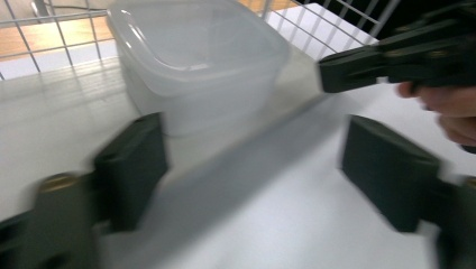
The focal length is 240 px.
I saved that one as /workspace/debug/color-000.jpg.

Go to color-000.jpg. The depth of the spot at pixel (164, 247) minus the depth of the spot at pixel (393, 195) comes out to 8 cm.
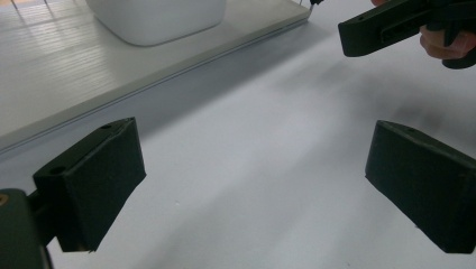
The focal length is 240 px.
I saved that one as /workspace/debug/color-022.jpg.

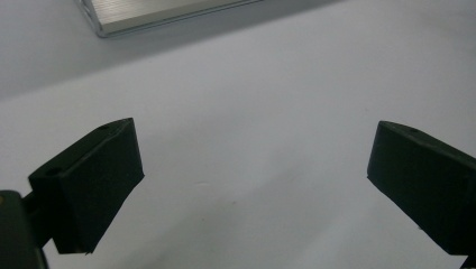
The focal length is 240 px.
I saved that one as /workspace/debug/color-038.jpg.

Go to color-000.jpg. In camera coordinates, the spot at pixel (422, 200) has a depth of 7 cm.
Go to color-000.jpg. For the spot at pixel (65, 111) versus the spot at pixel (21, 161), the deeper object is the spot at pixel (65, 111).
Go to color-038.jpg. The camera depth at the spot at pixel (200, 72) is 22 cm.
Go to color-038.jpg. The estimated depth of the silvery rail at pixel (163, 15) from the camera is 24 cm.
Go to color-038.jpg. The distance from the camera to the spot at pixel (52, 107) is 18 cm.
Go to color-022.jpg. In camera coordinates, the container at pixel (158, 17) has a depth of 20 cm.
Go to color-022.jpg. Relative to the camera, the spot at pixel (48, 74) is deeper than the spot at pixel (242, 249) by 4 cm.
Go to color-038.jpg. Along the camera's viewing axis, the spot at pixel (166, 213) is 14 cm out.
